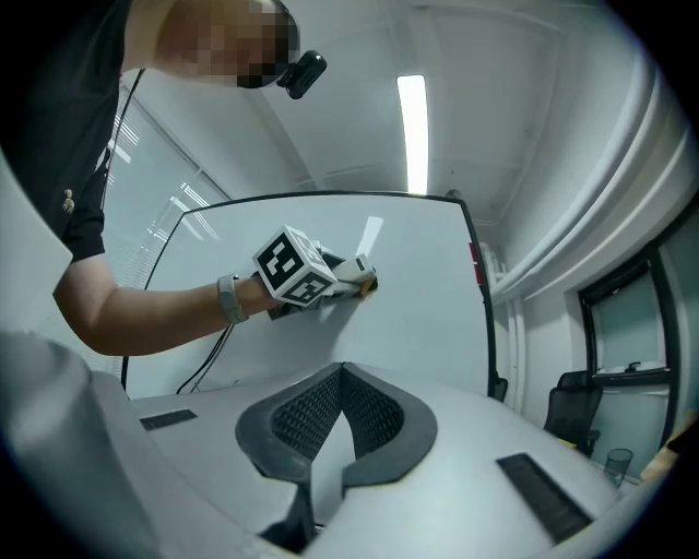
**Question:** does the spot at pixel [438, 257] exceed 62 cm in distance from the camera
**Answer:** No

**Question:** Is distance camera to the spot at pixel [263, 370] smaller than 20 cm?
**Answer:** No

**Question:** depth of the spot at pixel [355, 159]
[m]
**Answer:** 1.758 m

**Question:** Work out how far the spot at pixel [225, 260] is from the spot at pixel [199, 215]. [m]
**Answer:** 0.406 m

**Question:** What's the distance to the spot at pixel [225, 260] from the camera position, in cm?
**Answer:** 42.5 cm

